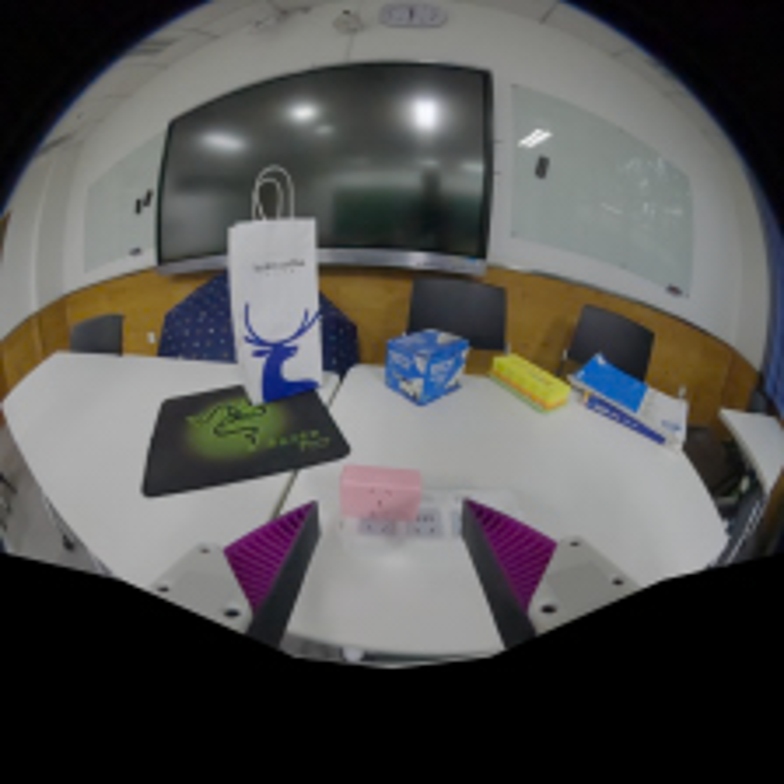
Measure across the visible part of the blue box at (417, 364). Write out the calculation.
Physical size ~ 13.3 cm
Edge pixels: (386, 357), (460, 375)
Apparent size = sqrt((460 - 386)**2 + (375 - 357)**2) = 76 px
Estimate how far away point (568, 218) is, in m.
1.190
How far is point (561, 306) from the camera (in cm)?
143.4
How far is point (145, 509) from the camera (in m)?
0.250
